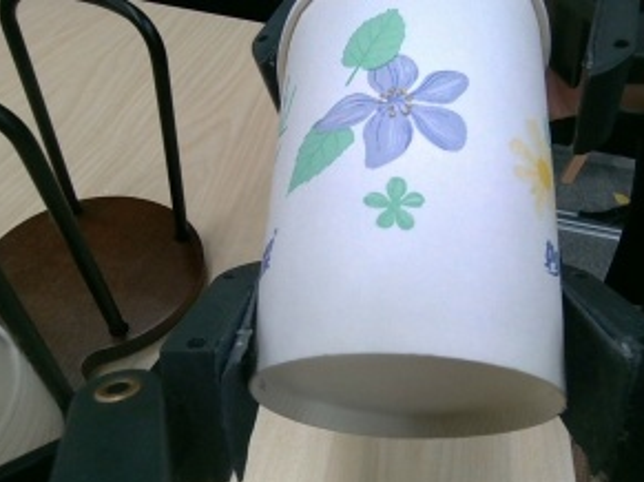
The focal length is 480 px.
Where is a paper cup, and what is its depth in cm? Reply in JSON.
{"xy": [410, 315], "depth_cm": 5.9}
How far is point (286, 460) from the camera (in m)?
0.20
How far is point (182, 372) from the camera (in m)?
0.06
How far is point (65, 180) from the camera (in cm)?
25.1
